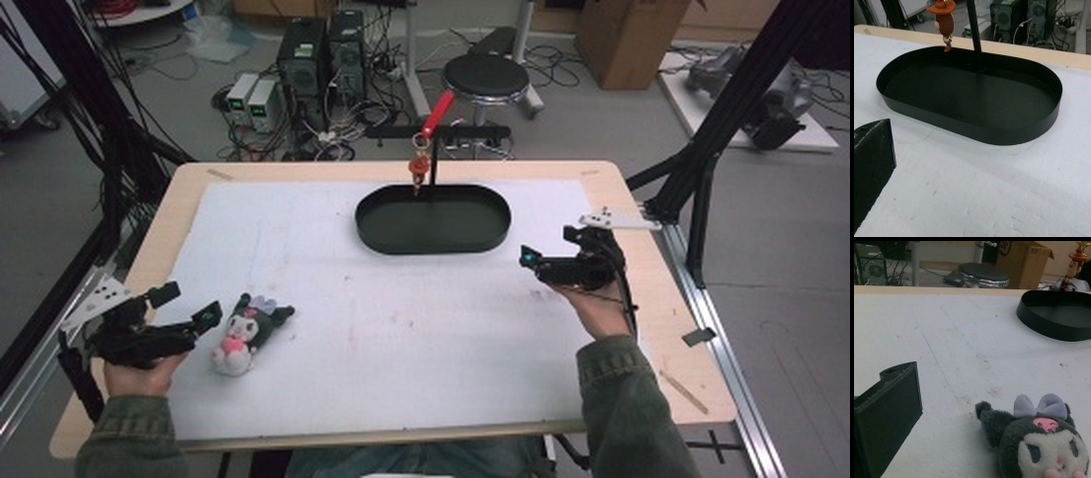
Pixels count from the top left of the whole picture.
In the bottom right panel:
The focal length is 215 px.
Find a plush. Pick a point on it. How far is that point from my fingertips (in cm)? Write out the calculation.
Where the fingertips would meet: pixel (1019, 373), depth ~ 11.4 cm
Plush: pixel (1039, 441), depth ~ 14.6 cm
Ahead = object depth - fingertip depth = 14.6 - 11.4 = 3.2 cm
Right of the fingertips ~ 1.6 cm
Down from the fingertips ~ 4.9 cm
Straight-line distance = sqrt(ahead**2 + right**2 + down**2) = sqrt(3.2**2 + 1.6**2 + 4.9**2) = 6.1 cm
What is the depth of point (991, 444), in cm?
16.8
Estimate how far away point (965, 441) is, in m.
0.188
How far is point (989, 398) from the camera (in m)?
0.235
